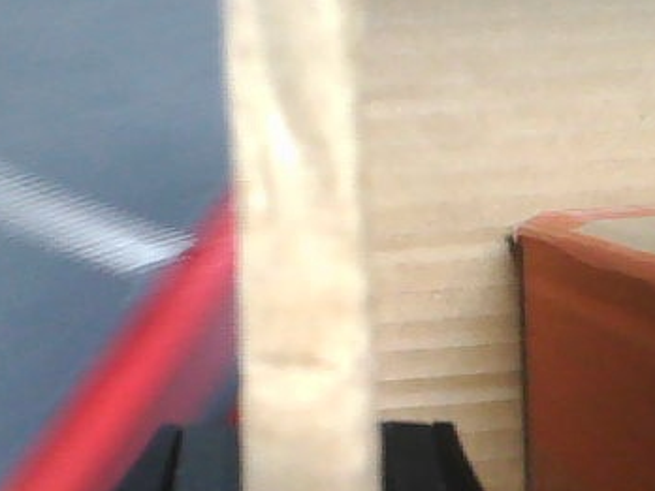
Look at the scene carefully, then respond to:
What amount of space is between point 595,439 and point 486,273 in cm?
5.7

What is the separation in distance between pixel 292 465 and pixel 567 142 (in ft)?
0.631

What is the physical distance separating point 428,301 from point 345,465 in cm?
17.6

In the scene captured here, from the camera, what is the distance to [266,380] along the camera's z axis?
0.079m

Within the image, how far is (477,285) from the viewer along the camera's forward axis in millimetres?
252

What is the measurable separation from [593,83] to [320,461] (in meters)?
0.198

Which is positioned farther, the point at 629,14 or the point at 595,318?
the point at 629,14

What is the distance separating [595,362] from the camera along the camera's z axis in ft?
0.670

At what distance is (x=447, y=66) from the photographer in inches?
9.68

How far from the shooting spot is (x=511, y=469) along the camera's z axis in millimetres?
255

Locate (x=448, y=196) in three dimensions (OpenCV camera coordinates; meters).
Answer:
(0.032, -0.013, 0.250)

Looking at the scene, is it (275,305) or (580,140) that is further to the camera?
(580,140)

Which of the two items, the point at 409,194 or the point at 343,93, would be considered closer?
the point at 343,93

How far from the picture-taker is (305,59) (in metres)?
0.079

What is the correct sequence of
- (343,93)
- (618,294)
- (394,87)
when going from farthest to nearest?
(394,87) > (618,294) > (343,93)

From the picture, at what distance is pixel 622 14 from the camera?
252 millimetres

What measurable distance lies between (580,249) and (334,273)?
138 mm

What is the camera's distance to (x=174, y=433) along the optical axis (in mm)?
107

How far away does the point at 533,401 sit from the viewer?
24.8cm

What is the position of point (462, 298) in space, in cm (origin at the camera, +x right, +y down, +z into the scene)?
(3.6, 1.4, 25.2)

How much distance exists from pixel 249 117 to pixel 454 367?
0.185m

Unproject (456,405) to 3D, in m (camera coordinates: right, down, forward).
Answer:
(0.035, 0.043, 0.254)

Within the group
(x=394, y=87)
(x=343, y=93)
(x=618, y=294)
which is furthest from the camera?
(x=394, y=87)
